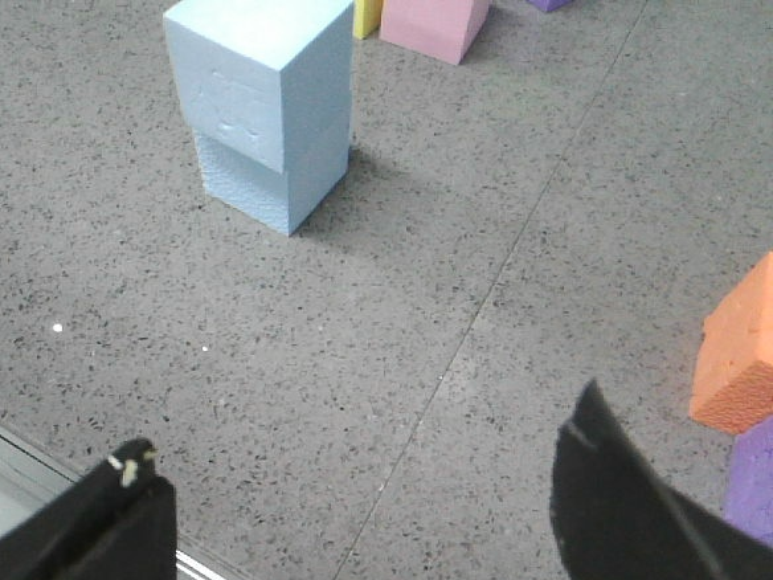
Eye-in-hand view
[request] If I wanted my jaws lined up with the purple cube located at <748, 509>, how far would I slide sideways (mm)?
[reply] 163 mm to the right.
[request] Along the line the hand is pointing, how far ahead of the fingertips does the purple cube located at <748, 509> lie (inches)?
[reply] 5.0 in.
